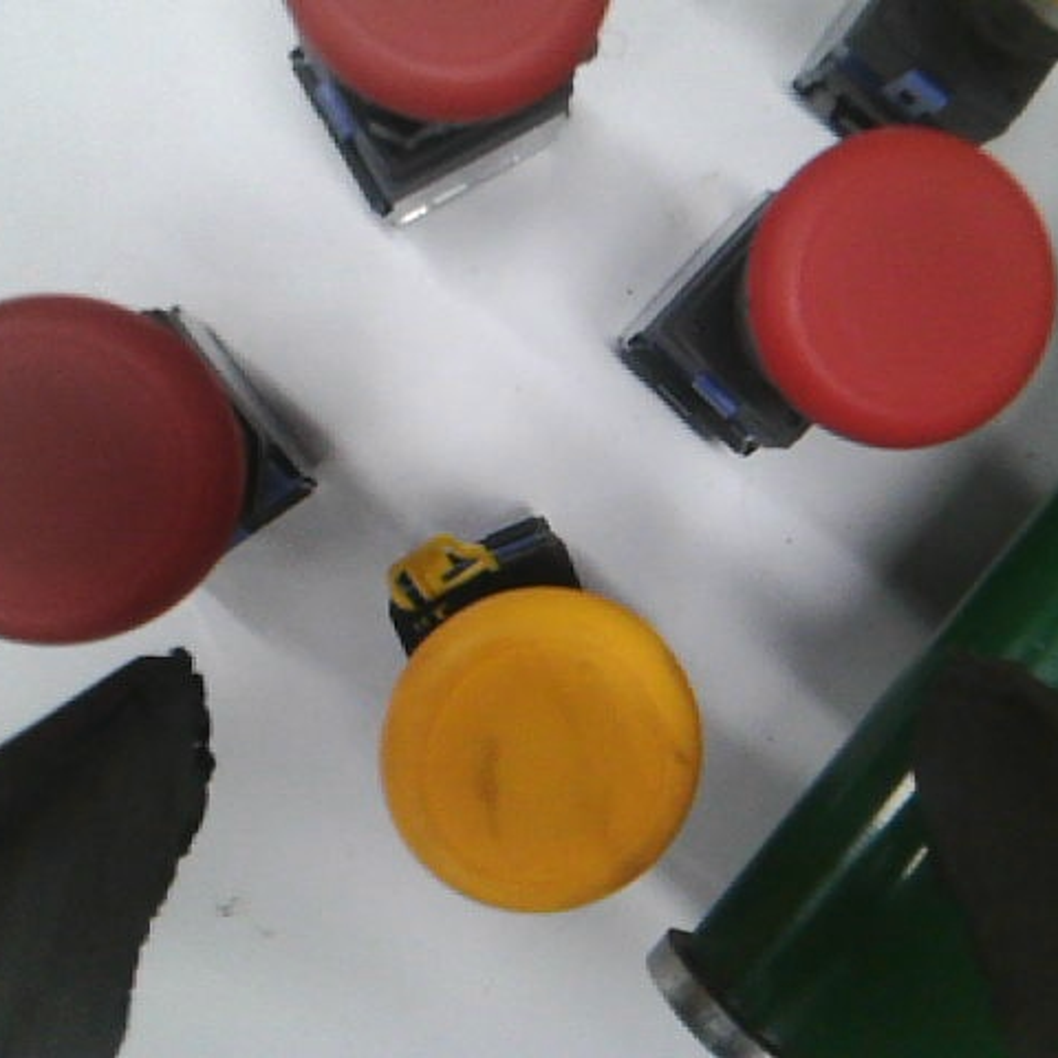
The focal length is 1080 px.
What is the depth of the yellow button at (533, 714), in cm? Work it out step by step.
Real size ≈ 3.7 cm
Opposite edges: (386, 714), (699, 714)
Size in pixels = 699 - 386 = 313 px
Distance from the camera = focal length · real size / size in pixels = 1080 · 3.7 / 313 = 12.8 cm
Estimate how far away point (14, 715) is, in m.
0.189
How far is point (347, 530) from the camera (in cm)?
19.5
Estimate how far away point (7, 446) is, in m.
0.115
